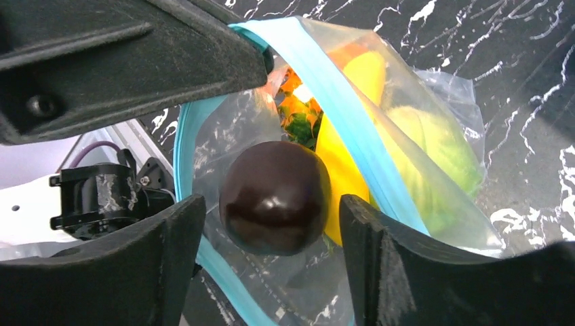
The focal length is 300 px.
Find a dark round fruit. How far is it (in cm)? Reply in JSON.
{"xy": [276, 189], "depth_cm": 12.9}
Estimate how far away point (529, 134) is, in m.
0.260
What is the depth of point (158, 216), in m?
0.109
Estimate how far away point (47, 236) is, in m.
0.294
